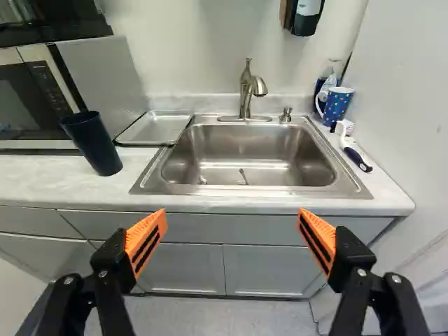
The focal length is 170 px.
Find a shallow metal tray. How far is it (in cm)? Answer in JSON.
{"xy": [155, 129], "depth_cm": 71.4}
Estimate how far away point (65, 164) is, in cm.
53.5
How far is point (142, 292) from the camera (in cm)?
90.4
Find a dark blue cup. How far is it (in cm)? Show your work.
Pixel: (93, 143)
Opposite edges: (77, 113), (108, 176)
Size in pixels = sqrt((108 - 77)^2 + (176 - 113)^2) = 70 px
Actual size ≈ 17.9 cm
Distance = focal length * actual size / size in pixels = 170 * 17.9 / 70 = 43.5 cm
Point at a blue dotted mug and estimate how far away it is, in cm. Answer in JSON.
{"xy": [337, 105], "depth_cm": 64.1}
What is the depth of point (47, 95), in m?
0.42
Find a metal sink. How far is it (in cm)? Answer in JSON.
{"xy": [248, 157], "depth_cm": 83.4}
